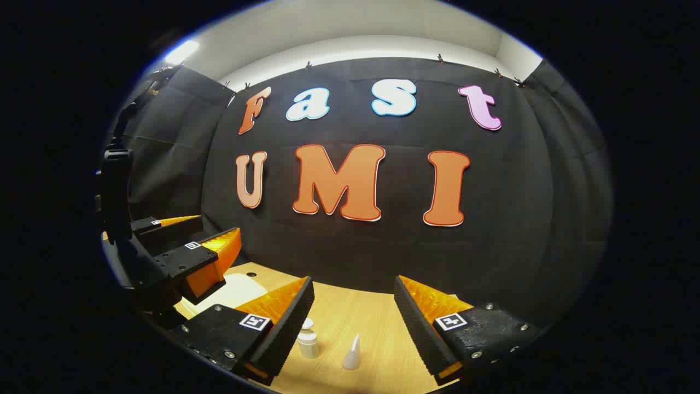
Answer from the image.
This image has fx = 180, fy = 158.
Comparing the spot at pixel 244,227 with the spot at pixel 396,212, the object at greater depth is the spot at pixel 244,227.
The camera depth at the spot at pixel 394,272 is 63.9cm.
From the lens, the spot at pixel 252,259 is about 83.8cm away.
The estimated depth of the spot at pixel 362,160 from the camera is 63.5cm.
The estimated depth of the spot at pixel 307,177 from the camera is 69.6cm.
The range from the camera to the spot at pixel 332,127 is 67.1cm.
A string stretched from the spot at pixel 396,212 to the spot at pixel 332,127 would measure 46.5cm.
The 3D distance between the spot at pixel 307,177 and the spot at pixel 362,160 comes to 23.6cm.
